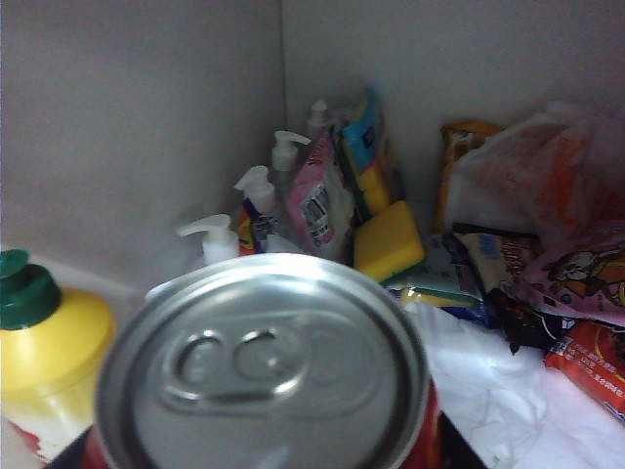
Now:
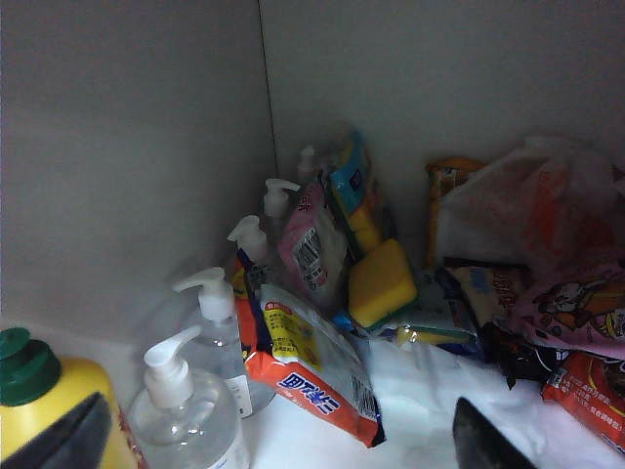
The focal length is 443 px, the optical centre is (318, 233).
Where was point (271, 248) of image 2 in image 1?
[278, 201]
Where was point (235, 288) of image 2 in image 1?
[240, 238]
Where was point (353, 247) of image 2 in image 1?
[360, 207]
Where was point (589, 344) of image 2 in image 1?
[599, 312]
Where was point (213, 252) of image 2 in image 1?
[219, 200]
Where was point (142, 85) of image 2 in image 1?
[152, 12]
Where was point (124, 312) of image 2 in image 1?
[127, 252]
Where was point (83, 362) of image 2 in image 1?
[85, 294]
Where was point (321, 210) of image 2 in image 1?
[331, 166]
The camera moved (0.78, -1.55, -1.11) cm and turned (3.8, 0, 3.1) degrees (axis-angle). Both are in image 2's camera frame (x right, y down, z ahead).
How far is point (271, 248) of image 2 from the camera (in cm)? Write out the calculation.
Match in image 1: (278, 201)
Lens distortion: small
Without the rotation = (278, 201) rotated by (-3.8, 0, -3.1) degrees = (277, 233)
Shift in y = 233 - 248 = -15 px
Pixels from centre = 233 - 233 = 0 px
Depth = (focal length · move down - pixels from centre · move ahead) / shift = (443 · (-1.55) - 0 · (-1.11)) / (-15) = (-686.65 - 0) / (-15) = -686.65 / (-15) = 45.8 cm
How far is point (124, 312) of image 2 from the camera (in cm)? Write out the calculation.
Match in image 1: (127, 252)
Lens distortion: small
Without the rotation = (127, 252) rotated by (-3.8, 0, -3.1) degrees = (128, 292)
Shift in y = 292 - 312 = -20 px
Pixels from centre = 292 - 233 = 59 px
Depth = (focal length · move down - pixels from centre · move ahead) / shift = (443 · (-1.55) - 59 · (-1.11)) / (-20) = (-686.65 - (-65.49)) / (-20) = -621.16 / (-20) = 31.1 cm
